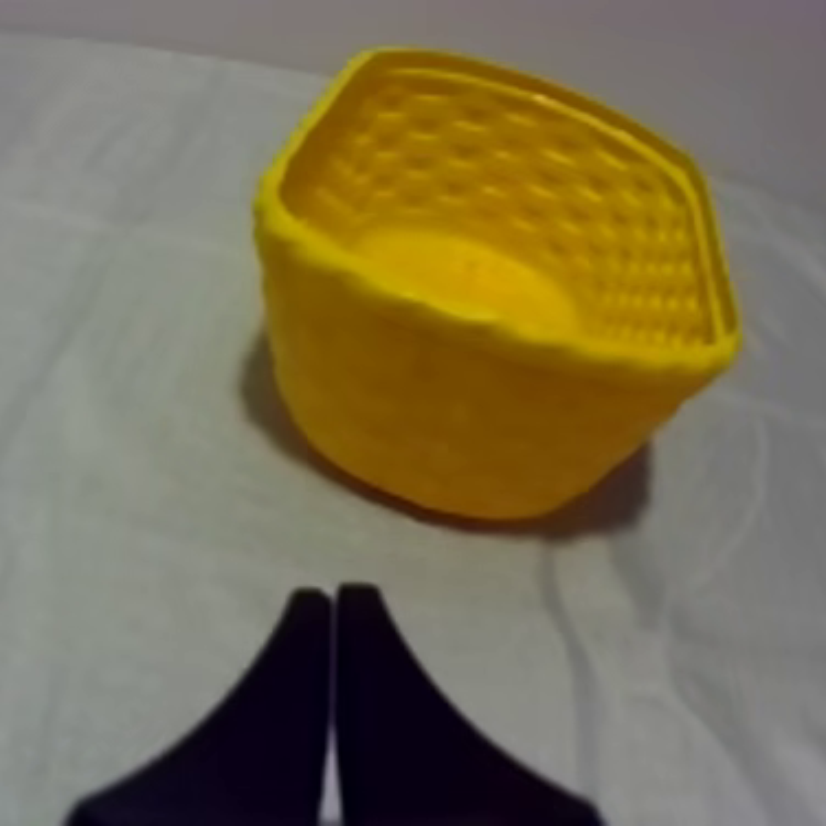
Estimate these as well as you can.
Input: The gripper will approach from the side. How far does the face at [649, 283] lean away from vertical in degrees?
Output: 17°
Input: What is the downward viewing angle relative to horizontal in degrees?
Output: 44°
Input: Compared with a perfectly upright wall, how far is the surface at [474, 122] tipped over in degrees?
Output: 8°
